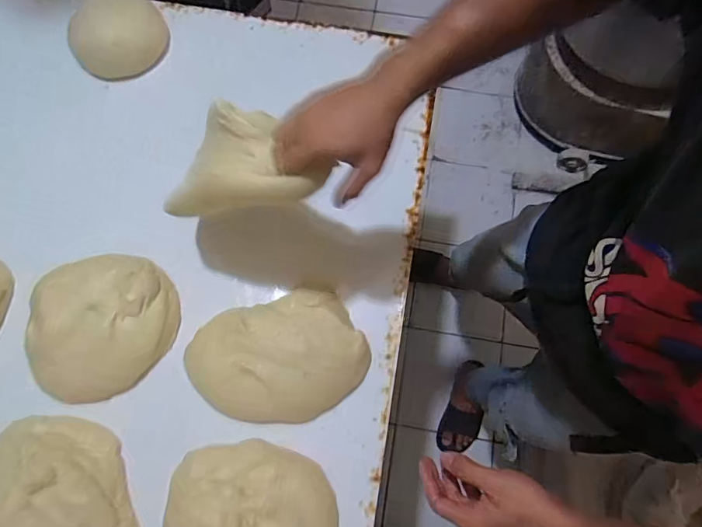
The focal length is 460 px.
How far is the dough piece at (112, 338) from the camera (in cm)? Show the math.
Edges: (26, 328), (179, 328)
Actual span ≈ 22.2 cm
Apparent span = 179 - 26 = 153 px
Distance = focal length · actual span / apparent span = 460 · 22.2 / 153 = 66.7 cm
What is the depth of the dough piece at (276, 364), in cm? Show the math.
Edges: (183, 358), (370, 358)
Actual span ≈ 26.5 cm
Apparent span = 370 - 183 = 187 px
Distance = focal length · actual span / apparent span = 460 · 26.5 / 187 = 65.2 cm
